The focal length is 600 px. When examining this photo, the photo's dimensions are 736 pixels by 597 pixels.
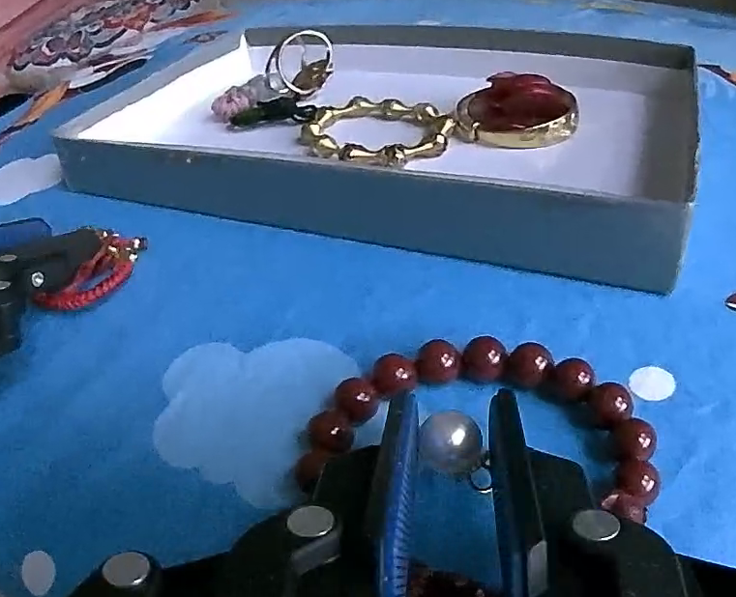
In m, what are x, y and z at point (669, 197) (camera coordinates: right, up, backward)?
(0.110, 0.037, -0.198)

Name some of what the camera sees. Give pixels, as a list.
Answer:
- dark red bead bracelet (546, 377)

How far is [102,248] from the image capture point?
227 millimetres

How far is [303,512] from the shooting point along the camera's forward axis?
79mm

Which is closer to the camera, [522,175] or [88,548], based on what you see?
[88,548]

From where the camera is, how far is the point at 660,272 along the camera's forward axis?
164mm

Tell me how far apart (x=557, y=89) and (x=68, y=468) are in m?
0.241

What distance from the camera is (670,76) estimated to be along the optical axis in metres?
0.267

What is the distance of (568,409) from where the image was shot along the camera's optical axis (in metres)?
0.143

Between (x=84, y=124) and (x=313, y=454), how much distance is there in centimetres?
24.3

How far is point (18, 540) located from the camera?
13.2cm

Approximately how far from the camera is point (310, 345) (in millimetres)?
177

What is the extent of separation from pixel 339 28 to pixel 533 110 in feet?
0.542

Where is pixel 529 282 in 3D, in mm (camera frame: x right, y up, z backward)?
(51, 5, -183)

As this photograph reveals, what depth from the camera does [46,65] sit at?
814 mm

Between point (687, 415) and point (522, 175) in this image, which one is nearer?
point (687, 415)

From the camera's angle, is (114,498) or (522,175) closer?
(114,498)

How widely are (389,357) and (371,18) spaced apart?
1.377 feet
